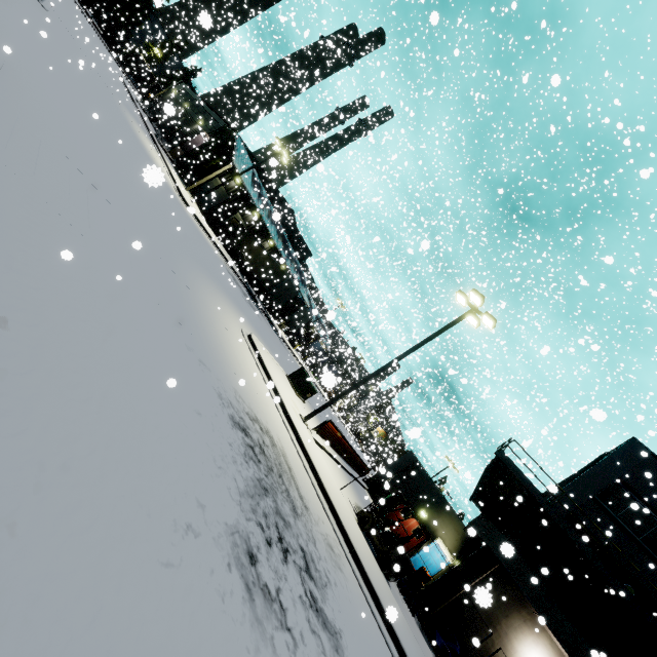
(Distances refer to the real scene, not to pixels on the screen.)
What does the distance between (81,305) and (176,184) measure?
24909mm

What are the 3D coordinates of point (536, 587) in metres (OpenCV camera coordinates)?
(9.81, 12.23, 15.50)

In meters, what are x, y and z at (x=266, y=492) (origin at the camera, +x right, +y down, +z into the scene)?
(-1.24, 3.26, 6.54)

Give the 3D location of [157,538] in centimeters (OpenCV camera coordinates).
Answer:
(-166, 204, 319)

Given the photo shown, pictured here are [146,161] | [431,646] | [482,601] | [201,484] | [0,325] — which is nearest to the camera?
[0,325]

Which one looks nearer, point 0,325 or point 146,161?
point 0,325

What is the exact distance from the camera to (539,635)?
15.5 m

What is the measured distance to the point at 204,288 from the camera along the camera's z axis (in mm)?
13078

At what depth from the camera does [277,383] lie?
14609 mm

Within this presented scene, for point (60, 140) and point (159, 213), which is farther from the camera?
point (159, 213)

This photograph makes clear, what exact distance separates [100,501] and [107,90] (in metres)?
28.5

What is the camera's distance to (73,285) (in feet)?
14.4

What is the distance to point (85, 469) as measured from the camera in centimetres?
288

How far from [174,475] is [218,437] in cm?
191

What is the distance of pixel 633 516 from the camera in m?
17.0

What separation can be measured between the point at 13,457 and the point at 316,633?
5.10 metres

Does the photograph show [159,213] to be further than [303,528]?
Yes

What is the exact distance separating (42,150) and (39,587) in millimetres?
7267

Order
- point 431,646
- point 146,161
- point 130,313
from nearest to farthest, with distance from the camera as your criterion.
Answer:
point 130,313 < point 431,646 < point 146,161

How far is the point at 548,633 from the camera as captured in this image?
15.5m

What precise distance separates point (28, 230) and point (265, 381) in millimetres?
9929

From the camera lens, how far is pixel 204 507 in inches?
166

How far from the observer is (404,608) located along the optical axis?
12.6 m
